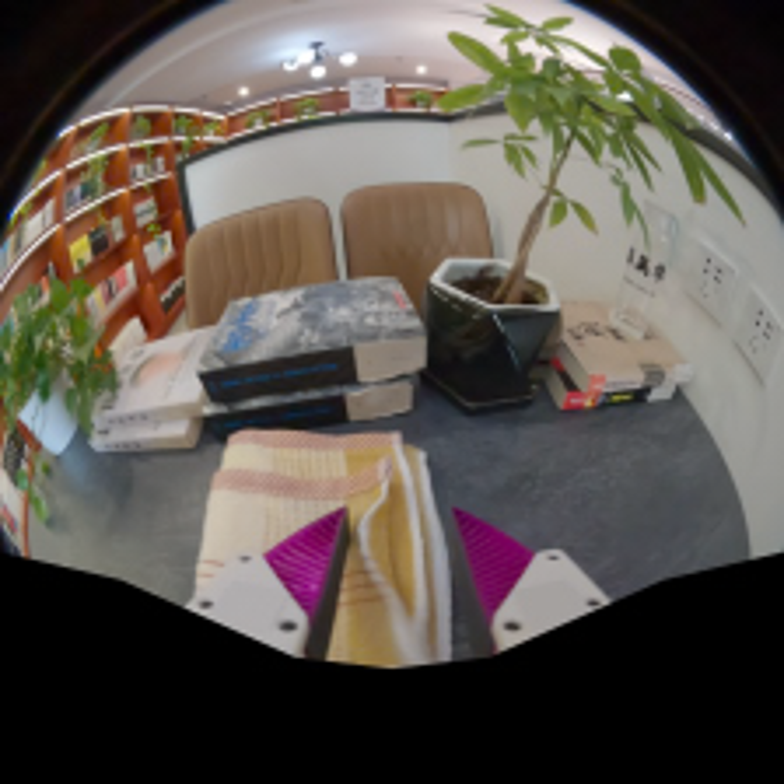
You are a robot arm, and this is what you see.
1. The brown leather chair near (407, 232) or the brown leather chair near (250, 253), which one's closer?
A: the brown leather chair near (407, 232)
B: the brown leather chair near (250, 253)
B
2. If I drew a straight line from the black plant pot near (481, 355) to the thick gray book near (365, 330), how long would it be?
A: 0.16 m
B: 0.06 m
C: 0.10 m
C
